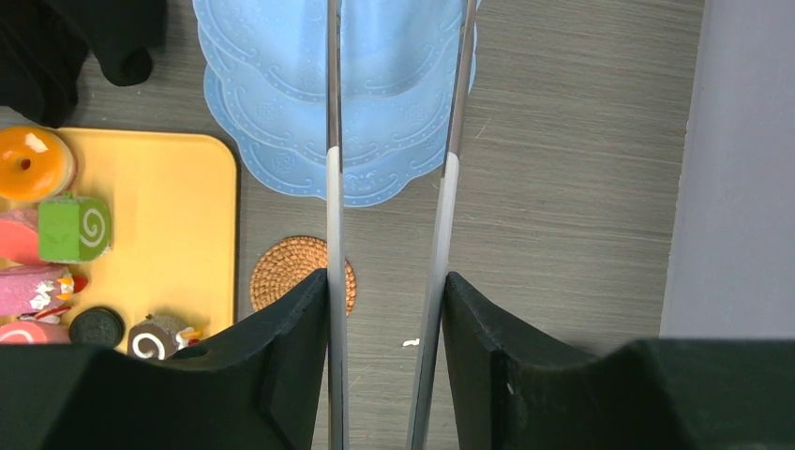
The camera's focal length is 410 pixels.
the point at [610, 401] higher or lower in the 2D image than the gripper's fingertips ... Lower.
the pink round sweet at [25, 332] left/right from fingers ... Left by 327 mm.
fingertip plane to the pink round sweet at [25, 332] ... 80 mm.
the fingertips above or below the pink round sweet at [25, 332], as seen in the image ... Above.
